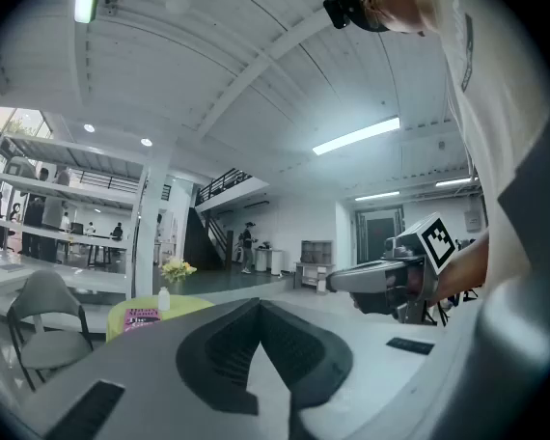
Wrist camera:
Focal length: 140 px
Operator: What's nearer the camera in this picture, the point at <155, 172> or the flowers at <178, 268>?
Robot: the flowers at <178, 268>
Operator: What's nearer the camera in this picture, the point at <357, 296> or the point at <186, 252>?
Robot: the point at <357, 296>
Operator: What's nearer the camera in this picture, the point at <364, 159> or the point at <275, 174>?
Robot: the point at <364, 159>
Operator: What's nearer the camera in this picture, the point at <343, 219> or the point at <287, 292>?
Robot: the point at <287, 292>
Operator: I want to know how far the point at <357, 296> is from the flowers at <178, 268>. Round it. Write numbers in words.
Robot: three feet
